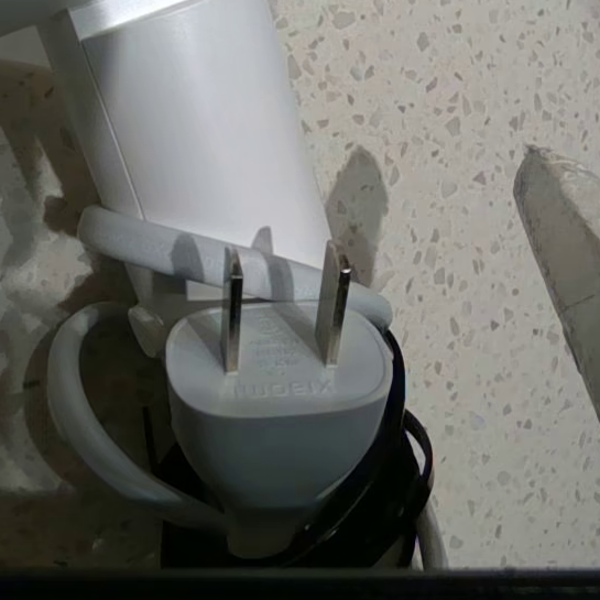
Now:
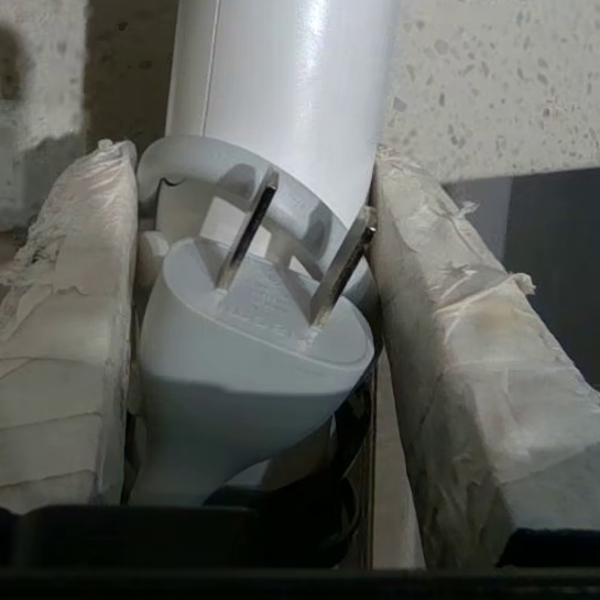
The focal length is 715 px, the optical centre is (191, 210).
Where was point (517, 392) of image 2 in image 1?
on the gripper
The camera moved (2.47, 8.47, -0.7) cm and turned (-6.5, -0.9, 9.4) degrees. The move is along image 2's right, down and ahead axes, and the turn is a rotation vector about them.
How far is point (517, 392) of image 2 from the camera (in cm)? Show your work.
In image 1: it moves with the camera, so can't triangulate
Depth by eye ≈ 8.8 cm
